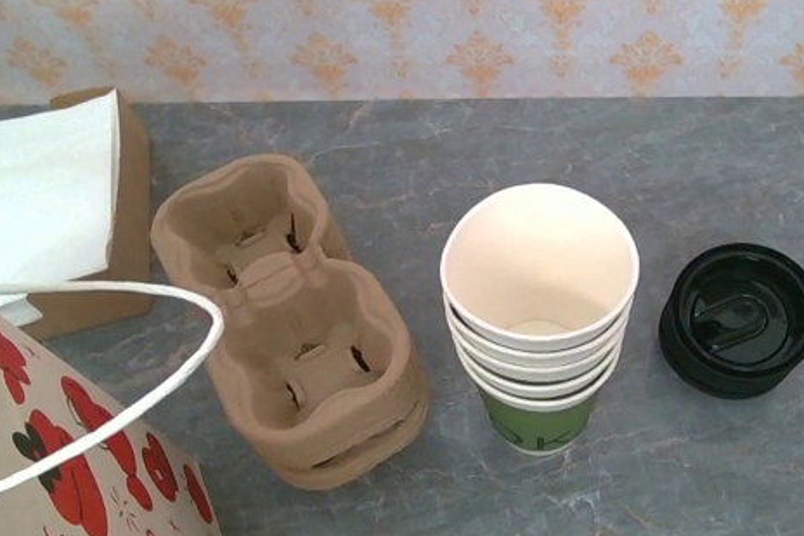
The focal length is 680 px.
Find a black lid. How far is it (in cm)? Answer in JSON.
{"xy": [740, 323], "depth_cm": 43.2}
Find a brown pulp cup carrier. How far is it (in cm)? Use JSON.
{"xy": [316, 373], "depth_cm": 40.9}
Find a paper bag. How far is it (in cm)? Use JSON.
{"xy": [4, 401], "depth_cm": 24.5}
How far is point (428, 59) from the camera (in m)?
0.60
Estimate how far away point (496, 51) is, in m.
0.59
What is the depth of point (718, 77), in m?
0.59
